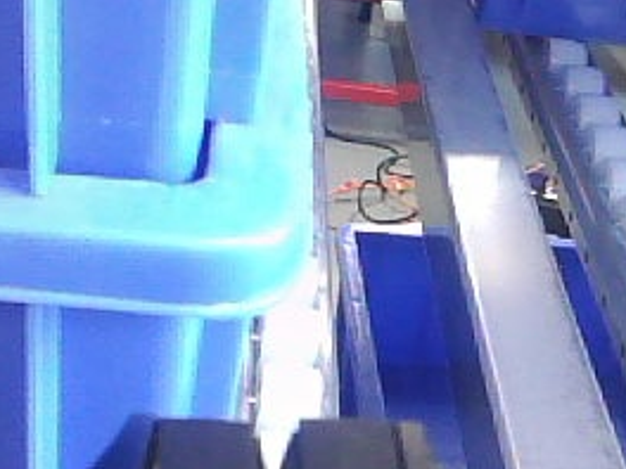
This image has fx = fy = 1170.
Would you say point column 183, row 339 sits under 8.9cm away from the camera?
nope
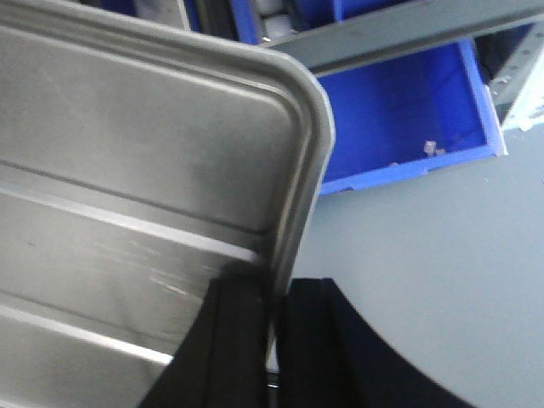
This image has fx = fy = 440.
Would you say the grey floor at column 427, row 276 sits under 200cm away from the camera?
yep
